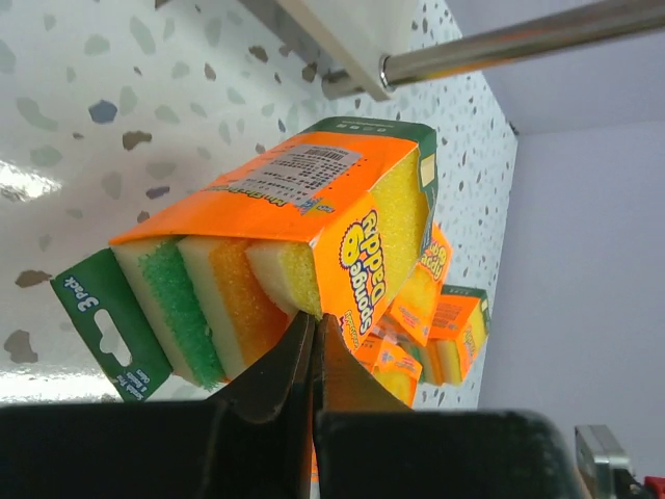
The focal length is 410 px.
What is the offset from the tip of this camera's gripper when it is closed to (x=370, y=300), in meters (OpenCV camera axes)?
(0.021, -0.005, 0.019)

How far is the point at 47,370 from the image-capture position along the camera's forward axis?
21.4cm

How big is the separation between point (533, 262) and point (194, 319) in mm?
807

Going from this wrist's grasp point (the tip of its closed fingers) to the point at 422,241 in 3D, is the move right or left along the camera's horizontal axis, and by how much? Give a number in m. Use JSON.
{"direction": "right", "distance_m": 0.051}

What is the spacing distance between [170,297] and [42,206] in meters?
0.125

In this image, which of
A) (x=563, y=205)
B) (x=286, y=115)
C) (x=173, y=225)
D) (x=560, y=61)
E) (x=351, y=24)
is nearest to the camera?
(x=173, y=225)

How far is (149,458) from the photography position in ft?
0.100

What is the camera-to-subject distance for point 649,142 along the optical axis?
756mm

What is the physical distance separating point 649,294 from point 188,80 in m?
0.792

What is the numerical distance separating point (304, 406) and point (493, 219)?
2.515 ft

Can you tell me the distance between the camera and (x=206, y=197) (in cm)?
15.3

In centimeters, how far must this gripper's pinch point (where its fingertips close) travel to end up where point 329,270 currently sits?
2.3

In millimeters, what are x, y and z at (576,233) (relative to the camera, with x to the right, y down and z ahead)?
(464, -38, 787)

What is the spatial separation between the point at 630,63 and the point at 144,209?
0.741 m

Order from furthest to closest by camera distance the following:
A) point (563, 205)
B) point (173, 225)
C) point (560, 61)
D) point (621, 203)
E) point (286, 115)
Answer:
point (563, 205)
point (621, 203)
point (560, 61)
point (286, 115)
point (173, 225)

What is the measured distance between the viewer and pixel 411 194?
18.7 centimetres

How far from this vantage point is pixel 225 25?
287mm

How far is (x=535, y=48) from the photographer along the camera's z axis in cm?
26.3

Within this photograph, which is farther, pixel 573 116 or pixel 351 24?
pixel 573 116

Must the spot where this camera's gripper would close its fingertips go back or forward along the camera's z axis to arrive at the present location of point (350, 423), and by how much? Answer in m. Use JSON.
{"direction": "back", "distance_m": 0.116}

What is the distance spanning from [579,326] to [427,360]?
0.406 metres

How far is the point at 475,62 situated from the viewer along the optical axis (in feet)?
0.948

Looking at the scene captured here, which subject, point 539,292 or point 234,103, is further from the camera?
point 539,292

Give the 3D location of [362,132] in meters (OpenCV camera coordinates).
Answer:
(0.011, -0.059, 0.199)

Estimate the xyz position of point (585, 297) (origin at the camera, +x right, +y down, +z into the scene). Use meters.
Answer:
(0.460, 0.084, 0.749)

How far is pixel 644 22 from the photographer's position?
8.98 inches

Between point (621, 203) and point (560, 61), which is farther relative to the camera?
point (621, 203)
